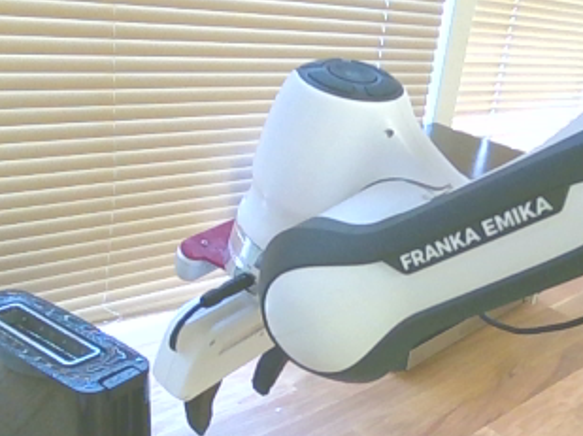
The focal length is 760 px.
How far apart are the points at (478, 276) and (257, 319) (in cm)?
24.7
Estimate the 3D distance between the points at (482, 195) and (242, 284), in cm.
24.2
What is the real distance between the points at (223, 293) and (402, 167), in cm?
15.8
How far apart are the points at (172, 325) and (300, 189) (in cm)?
13.8
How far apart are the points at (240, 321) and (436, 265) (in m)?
0.22
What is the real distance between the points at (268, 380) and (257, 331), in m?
0.14
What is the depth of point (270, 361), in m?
0.70
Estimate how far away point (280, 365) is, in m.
0.70
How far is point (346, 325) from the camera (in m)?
0.40
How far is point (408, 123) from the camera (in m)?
0.48
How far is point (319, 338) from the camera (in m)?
0.41
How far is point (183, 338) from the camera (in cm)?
52.6
